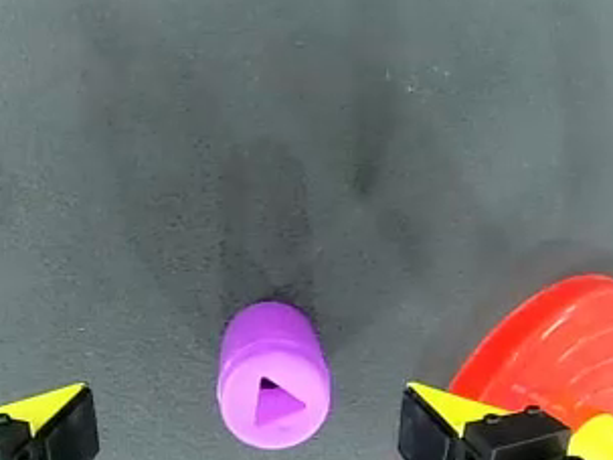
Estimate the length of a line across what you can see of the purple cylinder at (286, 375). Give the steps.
Real size ≈ 3.0 cm
Edges: (217, 375), (330, 375)
Apparent size = 330 − 217 = 113 px
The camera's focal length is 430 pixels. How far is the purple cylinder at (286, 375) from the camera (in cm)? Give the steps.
Depth = focal length × real size ÷ apparent size = 430 × 3.0 ÷ 113 = 11.4 cm
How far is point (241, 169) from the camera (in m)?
0.15
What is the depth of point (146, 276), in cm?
15.6
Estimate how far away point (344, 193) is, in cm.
15.5
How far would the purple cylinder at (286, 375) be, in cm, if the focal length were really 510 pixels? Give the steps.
Depth = focal length × real size ÷ apparent size = 510 × 3.0 ÷ 113 = 13.5 cm
